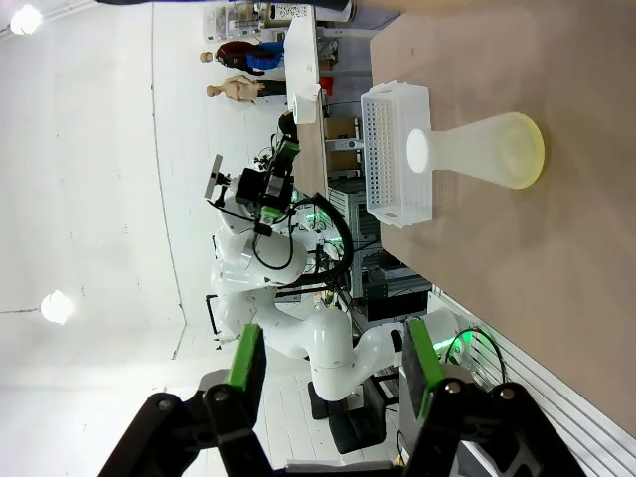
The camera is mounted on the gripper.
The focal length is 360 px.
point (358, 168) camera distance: 375.7 centimetres
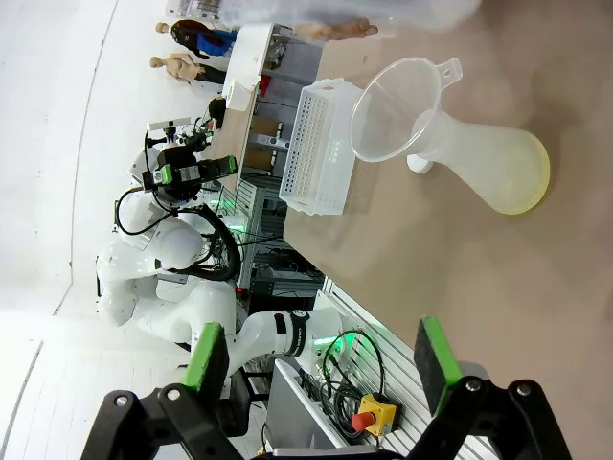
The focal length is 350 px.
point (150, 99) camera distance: 393.7 centimetres
